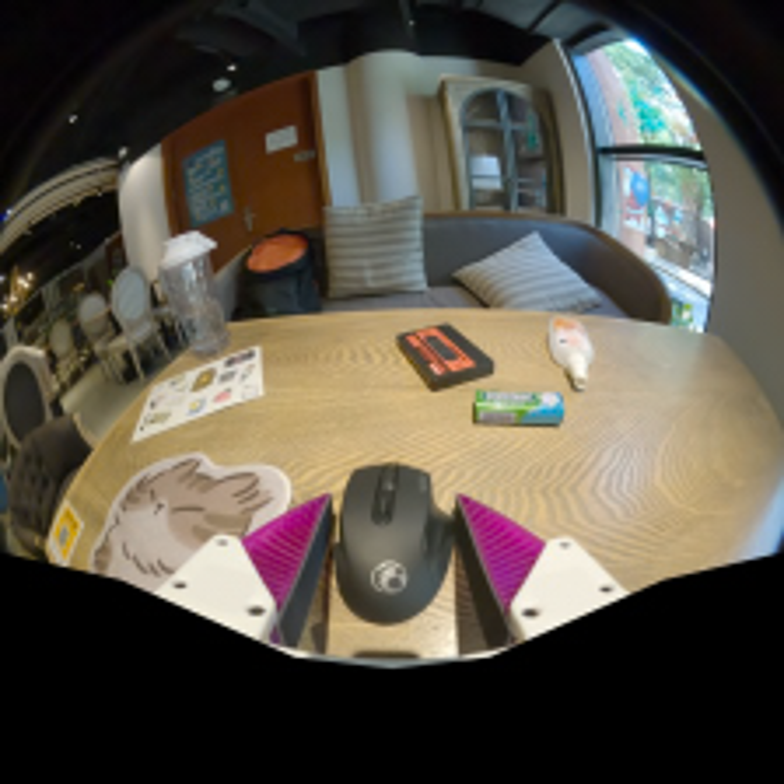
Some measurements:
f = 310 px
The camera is 20 cm above the work surface.
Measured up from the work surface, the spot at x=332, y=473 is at 0 cm.
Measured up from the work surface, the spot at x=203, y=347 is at 2 cm.
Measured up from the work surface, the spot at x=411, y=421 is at 0 cm.
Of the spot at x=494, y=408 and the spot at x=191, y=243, the spot at x=494, y=408 is lower.
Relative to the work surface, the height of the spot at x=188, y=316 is 9 cm.
